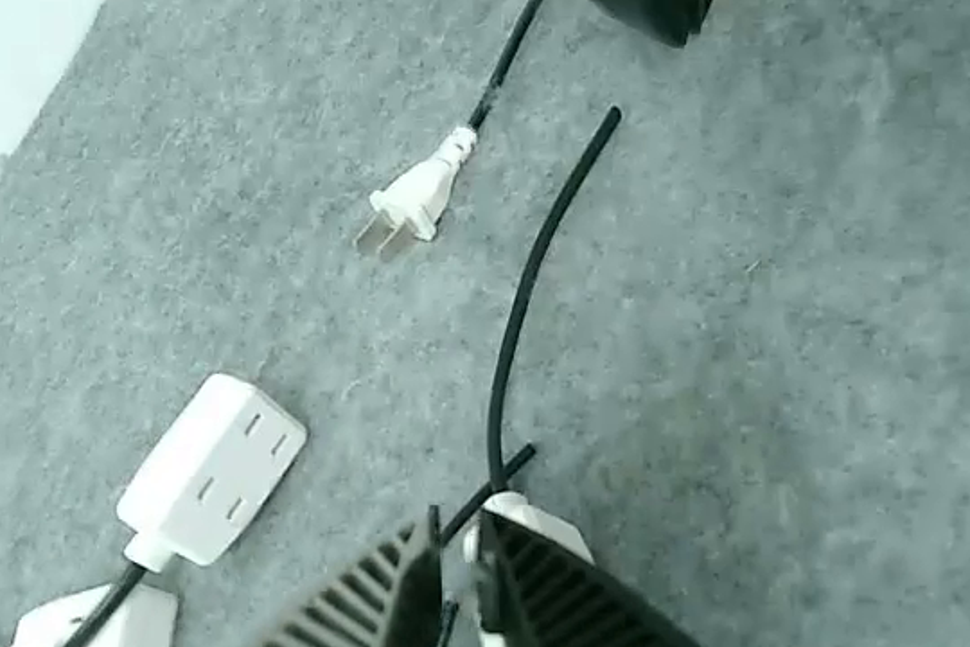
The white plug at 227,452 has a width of 3.0 cm.
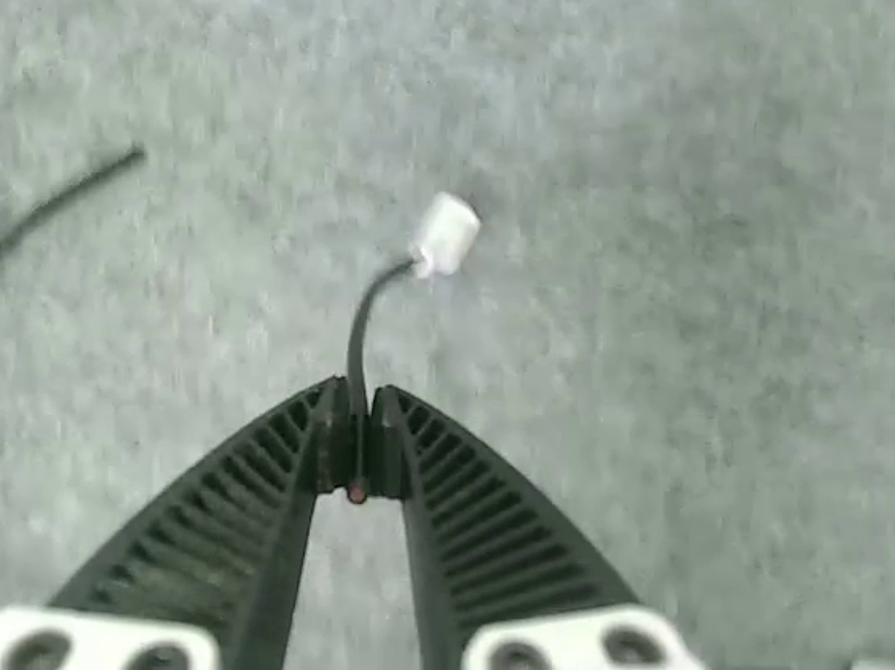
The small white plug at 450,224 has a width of 2.0 cm.
